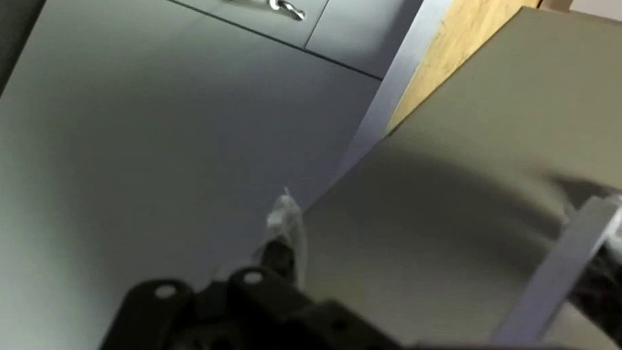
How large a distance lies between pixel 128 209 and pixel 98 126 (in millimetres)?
146

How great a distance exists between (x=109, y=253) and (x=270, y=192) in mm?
229

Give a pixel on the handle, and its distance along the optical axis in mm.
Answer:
(553, 280), 138 mm

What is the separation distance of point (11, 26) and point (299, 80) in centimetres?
71.4

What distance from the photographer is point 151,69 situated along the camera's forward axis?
0.647m

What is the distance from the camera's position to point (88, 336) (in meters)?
0.566

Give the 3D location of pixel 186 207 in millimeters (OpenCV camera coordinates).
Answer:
(-139, 36, 559)

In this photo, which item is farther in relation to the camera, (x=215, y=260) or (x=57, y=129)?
(x=57, y=129)

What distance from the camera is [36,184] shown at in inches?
28.10

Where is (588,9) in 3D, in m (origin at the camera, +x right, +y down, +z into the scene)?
(0.304, -0.181, 0.537)

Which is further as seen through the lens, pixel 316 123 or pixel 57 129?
pixel 57 129

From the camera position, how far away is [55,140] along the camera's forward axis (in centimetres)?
71.8

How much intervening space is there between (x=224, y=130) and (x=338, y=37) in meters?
0.163

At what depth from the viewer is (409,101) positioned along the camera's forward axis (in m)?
0.436

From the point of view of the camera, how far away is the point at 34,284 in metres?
0.648

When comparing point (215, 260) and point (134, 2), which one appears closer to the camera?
point (215, 260)

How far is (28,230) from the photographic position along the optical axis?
0.689 meters

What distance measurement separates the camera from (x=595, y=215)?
14.4 centimetres
